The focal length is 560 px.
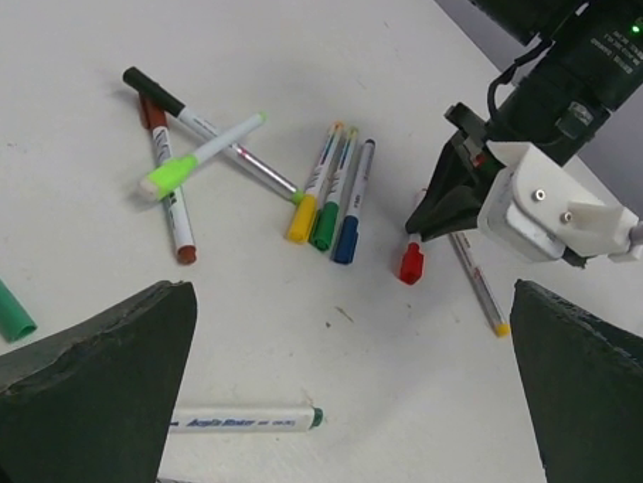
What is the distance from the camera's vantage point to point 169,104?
36.6 centimetres

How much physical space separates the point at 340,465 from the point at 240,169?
204 millimetres

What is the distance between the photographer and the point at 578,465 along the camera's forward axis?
10.2 centimetres

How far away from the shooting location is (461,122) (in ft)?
1.222

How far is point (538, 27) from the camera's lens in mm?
313

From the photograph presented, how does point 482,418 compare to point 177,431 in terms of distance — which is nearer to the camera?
point 177,431

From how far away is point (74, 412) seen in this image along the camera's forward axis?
0.297 ft

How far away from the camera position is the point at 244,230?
360 mm

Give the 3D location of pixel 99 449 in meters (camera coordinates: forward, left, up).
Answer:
(0.099, 0.039, -0.036)

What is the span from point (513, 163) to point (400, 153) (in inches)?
8.90

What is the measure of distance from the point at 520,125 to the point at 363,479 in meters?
0.224

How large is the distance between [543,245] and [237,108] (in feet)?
0.840

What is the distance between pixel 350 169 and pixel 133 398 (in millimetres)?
347

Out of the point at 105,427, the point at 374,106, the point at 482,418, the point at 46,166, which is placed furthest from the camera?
the point at 374,106

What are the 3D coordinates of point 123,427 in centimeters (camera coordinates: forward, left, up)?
(10.9, 3.8, -3.6)

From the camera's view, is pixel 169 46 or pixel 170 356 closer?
pixel 170 356

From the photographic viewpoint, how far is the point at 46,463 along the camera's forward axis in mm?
83

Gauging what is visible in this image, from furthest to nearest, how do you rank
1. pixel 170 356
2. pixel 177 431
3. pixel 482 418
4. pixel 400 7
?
pixel 400 7
pixel 482 418
pixel 177 431
pixel 170 356

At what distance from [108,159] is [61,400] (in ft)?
0.920

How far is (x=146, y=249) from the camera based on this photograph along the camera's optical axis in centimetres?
31.8

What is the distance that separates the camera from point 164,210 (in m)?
0.339

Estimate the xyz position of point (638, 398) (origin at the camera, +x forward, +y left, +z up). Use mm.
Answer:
(80, -47, -23)
